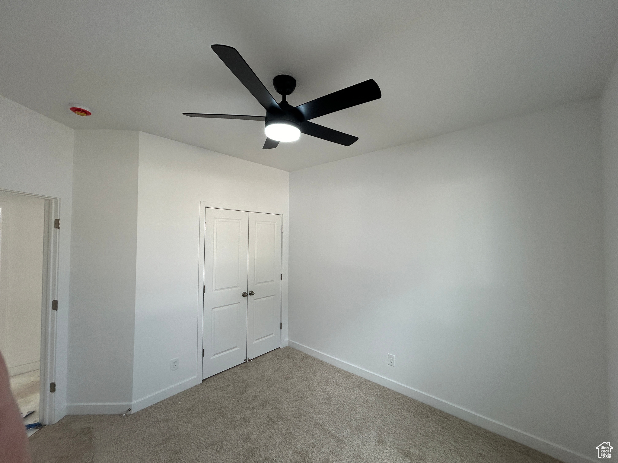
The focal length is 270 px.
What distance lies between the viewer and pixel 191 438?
219 centimetres

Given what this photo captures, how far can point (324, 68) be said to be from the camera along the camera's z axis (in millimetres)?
1668

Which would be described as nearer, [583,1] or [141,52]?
[583,1]

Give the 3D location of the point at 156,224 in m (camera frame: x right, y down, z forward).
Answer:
(-1.50, -0.07, 2.68)

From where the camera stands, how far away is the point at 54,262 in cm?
238

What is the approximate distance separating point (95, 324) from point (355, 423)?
2.50 m

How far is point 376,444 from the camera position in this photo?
216cm

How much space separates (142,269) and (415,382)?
9.53ft

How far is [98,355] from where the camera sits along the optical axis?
2.48 metres

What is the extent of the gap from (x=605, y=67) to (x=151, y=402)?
432 cm

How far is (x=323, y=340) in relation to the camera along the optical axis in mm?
3570

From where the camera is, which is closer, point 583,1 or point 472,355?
point 583,1

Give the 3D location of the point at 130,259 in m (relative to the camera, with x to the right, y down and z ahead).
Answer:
(-1.66, 0.26, 2.53)

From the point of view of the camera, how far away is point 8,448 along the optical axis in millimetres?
246

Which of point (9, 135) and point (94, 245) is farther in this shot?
point (94, 245)

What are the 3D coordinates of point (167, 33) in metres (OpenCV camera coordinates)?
(-0.73, -1.03, 1.41)

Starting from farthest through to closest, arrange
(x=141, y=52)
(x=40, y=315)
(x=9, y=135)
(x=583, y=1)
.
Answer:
(x=40, y=315)
(x=9, y=135)
(x=141, y=52)
(x=583, y=1)

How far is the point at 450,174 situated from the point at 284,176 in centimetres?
223

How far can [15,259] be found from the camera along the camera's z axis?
3182 millimetres

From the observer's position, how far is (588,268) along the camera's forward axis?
6.41ft

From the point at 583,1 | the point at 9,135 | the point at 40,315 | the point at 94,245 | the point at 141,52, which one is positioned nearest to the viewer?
the point at 583,1

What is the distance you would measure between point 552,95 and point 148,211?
3.43 metres

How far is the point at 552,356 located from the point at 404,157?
210cm
